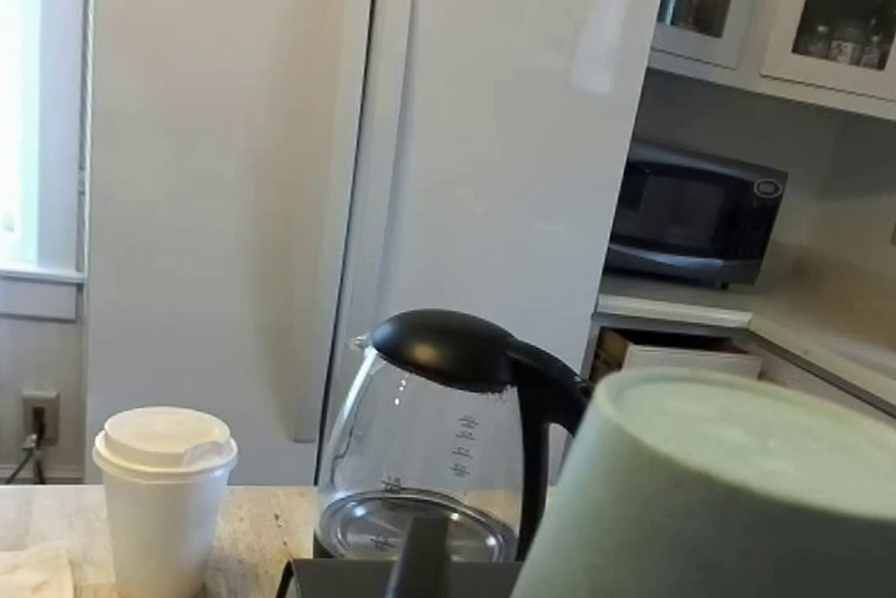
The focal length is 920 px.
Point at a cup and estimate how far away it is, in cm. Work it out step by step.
Location: (161, 445)
Endpoints: (105, 491), (216, 519)
Size in the image = √((216 - 105)² + (519 - 491)²) = 114 px
Physical size ≈ 7.2 cm
Distance from the camera = focal length × physical size / size in the image = 920 × 7.2 / 114 = 58.1 cm
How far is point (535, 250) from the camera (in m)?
1.74
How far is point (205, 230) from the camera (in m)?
1.52
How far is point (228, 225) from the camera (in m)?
1.52
